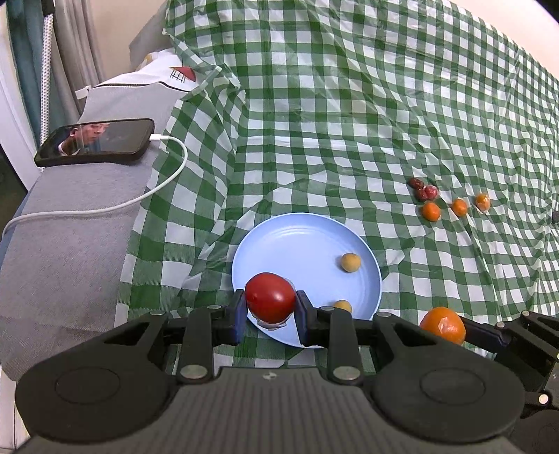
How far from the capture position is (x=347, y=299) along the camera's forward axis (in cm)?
32.7

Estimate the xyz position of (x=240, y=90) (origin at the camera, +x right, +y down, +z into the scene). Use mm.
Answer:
(-70, -315, 510)

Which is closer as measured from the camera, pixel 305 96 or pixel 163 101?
pixel 163 101

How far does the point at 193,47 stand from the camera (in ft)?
1.547

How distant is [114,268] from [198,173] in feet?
0.606

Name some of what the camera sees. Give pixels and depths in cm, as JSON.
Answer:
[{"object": "red tomato", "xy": [270, 297], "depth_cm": 13.7}, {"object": "blue plate", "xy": [297, 244], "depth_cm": 37.3}]

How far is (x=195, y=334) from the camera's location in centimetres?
7.9

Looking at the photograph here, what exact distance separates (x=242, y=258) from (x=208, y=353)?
10.61 inches

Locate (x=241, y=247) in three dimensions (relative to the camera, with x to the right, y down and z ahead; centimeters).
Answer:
(-4.1, 1.9, 34.0)

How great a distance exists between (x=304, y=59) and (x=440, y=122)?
38.7 centimetres

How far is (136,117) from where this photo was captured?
0.310 meters

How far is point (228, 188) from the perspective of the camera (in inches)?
16.40

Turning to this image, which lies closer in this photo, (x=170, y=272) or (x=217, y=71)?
(x=170, y=272)

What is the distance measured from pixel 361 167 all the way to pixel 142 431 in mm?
539

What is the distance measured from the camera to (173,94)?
1.199ft

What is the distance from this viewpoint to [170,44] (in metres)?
0.449

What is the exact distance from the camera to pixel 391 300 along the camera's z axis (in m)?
0.335

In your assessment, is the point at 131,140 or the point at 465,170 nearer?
the point at 131,140
